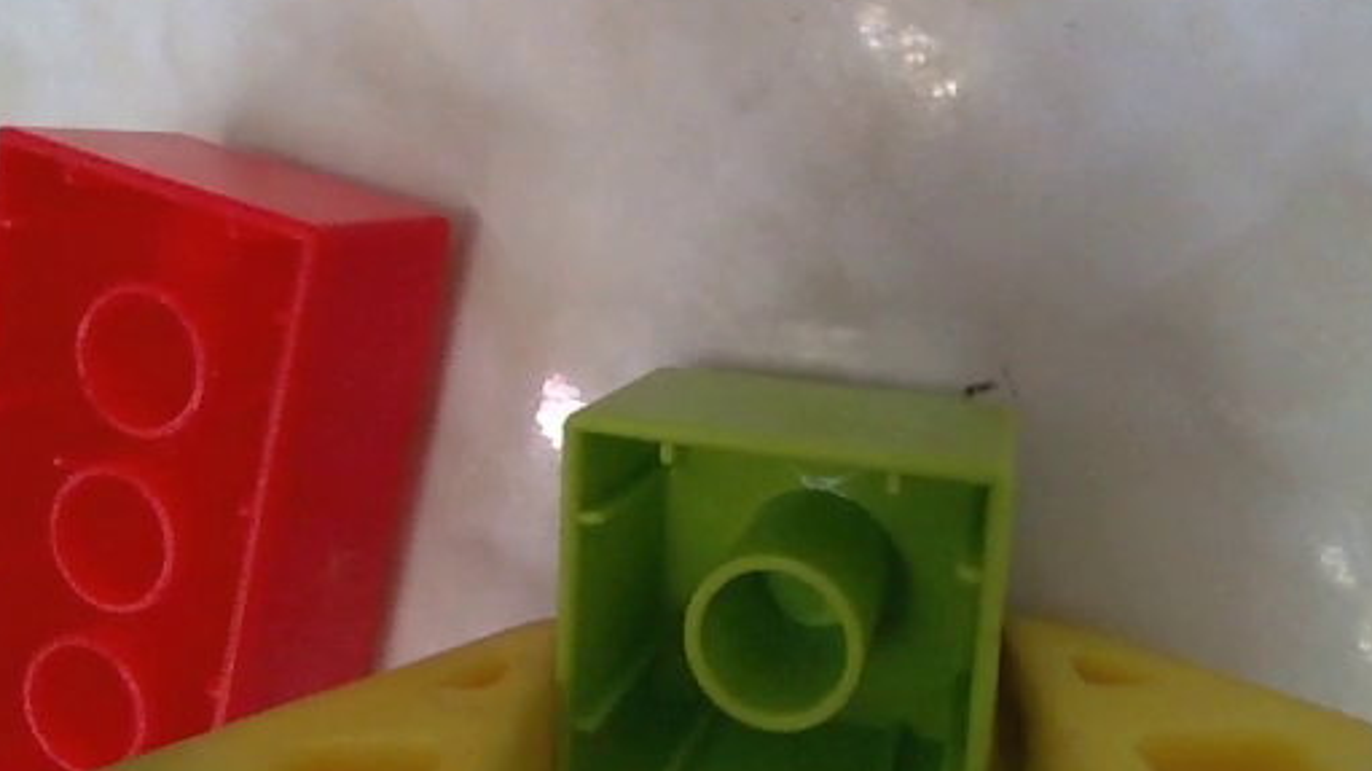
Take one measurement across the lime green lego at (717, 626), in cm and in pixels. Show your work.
True size ≈ 3.2 cm
Opposite edges: (562, 611), (998, 653)
Size in pixels = √((998 - 562)² + (653 - 611)²) = 438 px
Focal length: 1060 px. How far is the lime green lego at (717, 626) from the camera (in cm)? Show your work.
Distance from the camera = focal length × true size / size in pixels = 1060 × 3.2 / 438 = 7.7 cm
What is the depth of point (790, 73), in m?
0.093
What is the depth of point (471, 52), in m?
0.101
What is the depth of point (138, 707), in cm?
8.9
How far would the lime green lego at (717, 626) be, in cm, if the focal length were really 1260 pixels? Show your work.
Distance from the camera = focal length × true size / size in pixels = 1260 × 3.2 / 438 = 9.2 cm
